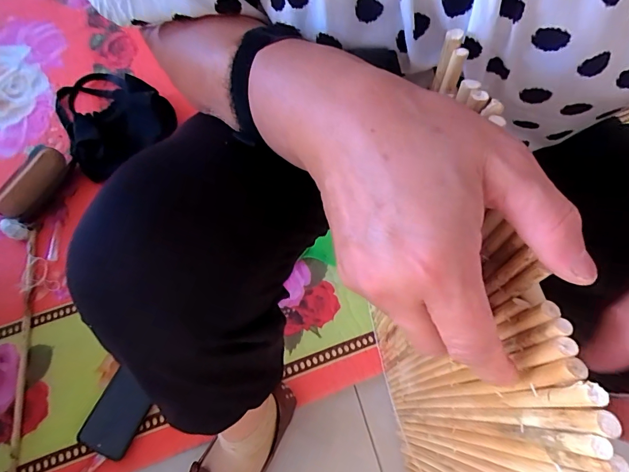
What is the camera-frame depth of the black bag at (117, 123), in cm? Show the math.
Edges: (72, 160), (163, 97)
Actual span across the view ≈ 23.4 cm
Apparent span = √((163 − 72)² + (160 − 97)²) = 111 px
Focal length ≈ 390 px
Depth = focal length × actual span / apparent span = 390 × 23.4 / 111 = 82.2 cm
